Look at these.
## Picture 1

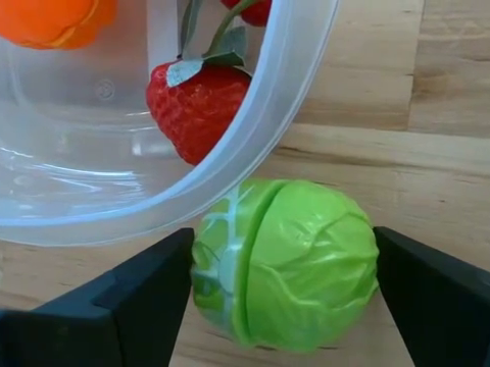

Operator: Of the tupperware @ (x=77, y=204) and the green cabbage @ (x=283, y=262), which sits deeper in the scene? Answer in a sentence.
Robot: The more distant is the tupperware.
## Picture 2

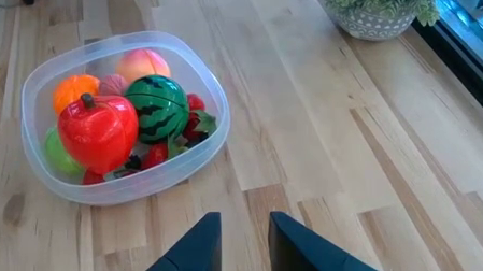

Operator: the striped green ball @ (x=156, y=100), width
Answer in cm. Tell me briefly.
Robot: Something like 4.4 cm.
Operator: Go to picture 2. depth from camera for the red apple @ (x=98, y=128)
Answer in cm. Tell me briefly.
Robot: Somewhere near 24.9 cm.
